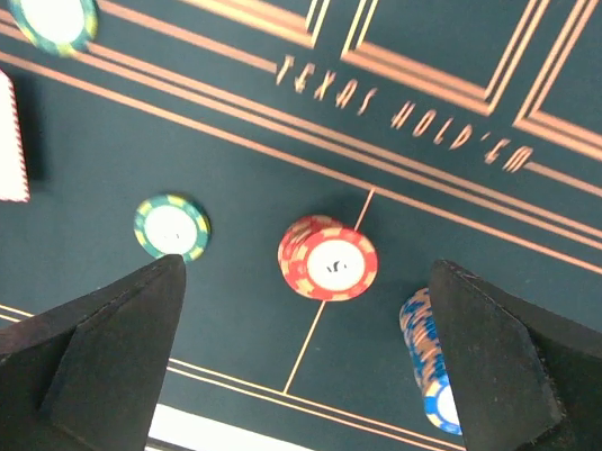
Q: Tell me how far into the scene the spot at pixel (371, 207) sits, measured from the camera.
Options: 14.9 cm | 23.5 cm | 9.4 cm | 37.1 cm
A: 23.5 cm
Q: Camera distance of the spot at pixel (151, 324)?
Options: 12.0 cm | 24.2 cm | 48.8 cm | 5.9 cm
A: 12.0 cm
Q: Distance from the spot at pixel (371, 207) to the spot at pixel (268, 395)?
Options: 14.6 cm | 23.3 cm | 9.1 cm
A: 14.6 cm
